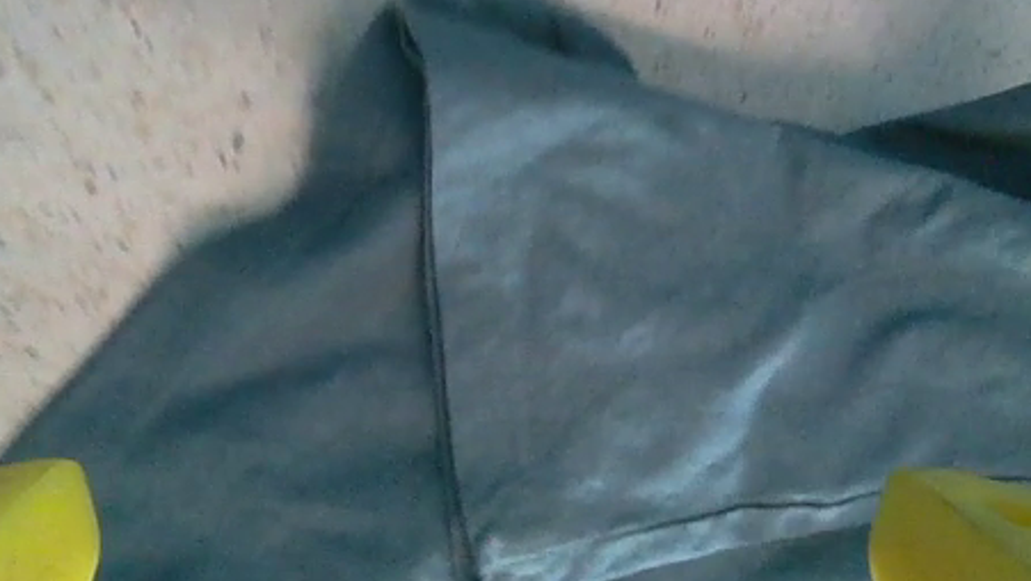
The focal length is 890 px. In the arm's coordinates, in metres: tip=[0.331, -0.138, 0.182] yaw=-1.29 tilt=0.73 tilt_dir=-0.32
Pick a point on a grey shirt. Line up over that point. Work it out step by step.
Grey shirt: pixel (723, 321)
Spot straight below the gripper: (209, 369)
Gap right in the picture ~ 0.133 m
Gap up in the picture ~ 0.011 m
Picture right, in the arm's axes = (cos(yaw), sin(yaw)) = (cos(-1.29), sin(-1.29)) = (0.277, -0.961)
Picture up, in the arm's axes = (-sin(yaw), cos(yaw)) = (0.961, 0.277)
Move = gap right * picture right + gap up * picture up = 0.133 * (0.277, -0.961) + 0.011 * (0.961, 0.277) = (0.047, -0.125) m
Goal = tip + move = (0.331, -0.138) + (0.047, -0.125) = (0.378, -0.263) m
Length of the move = sqrt(0.047**2 + (-0.125)**2) = 0.134 m
Already lined up (within 0.02 m)? 0.134 >= 0.02, so no
